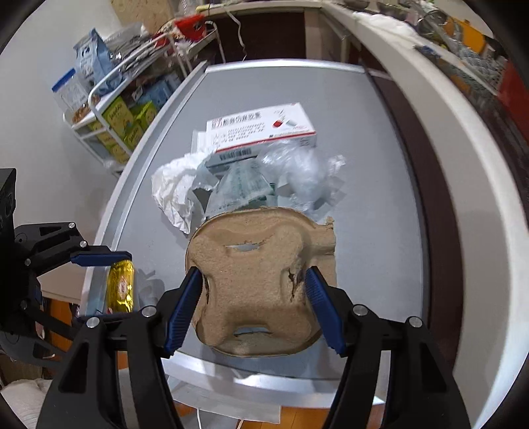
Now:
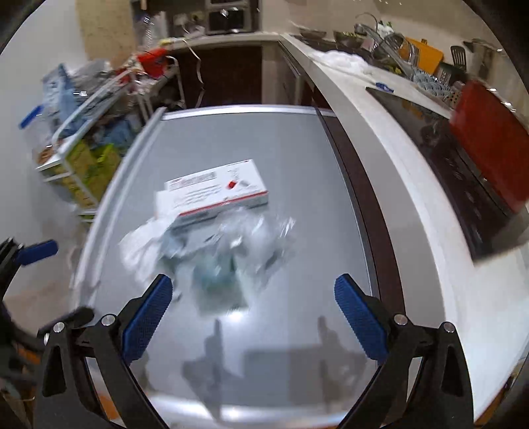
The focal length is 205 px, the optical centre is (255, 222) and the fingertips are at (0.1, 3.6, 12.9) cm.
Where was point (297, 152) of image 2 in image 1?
[345, 102]
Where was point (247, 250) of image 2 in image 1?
[291, 188]
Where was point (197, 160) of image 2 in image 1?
[239, 107]
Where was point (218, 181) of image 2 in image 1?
[262, 120]
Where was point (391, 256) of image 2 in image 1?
[446, 197]
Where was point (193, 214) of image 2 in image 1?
[234, 150]
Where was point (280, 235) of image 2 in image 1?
[329, 173]
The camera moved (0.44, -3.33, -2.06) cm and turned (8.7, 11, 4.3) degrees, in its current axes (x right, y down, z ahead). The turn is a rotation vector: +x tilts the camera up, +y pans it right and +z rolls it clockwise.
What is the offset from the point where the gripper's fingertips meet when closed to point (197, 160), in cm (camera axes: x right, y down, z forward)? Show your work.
Match in image 1: (239, 107)
Lens distortion: too large to triangulate
Depth ≈ 31.5 cm
Right of the camera ≈ -9.5 cm
Down from the camera ≈ -10.2 cm
From the fingertips = (right, down, depth) - fingertips = (-9.5, -10.2, 31.5) - (0.1, 3.6, 12.9) = (-9.6, -13.8, 18.6) cm
Would closing now pinch that exact spot? no
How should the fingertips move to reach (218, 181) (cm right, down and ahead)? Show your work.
Match in image 1: (262, 120)
Lens distortion: too large to triangulate
Depth ≈ 26.0 cm
Right of the camera ≈ -4.8 cm
Down from the camera ≈ -5.4 cm
From the fingertips = (right, down, depth) - fingertips = (-4.8, -5.4, 26.0) - (0.1, 3.6, 12.9) = (-4.9, -9.0, 13.1) cm
Would closing now pinch that exact spot? no
